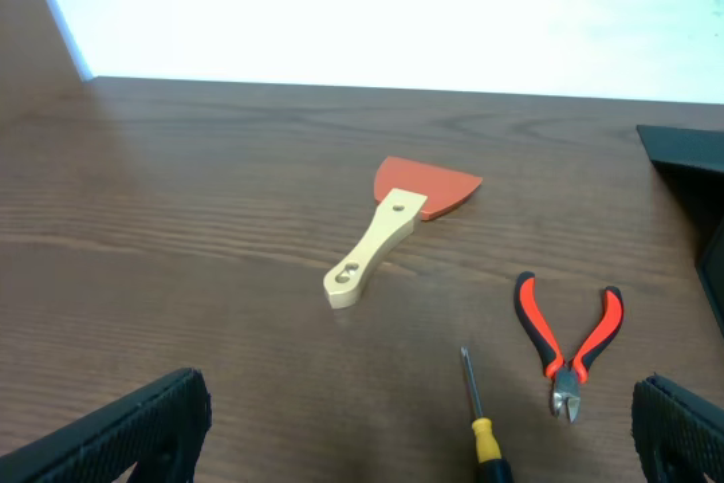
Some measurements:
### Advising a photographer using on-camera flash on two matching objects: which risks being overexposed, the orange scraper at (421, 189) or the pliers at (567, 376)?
the pliers

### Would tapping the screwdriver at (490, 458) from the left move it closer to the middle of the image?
no

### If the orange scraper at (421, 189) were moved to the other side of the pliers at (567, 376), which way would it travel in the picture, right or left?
right

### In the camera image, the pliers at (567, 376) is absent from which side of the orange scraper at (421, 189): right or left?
left

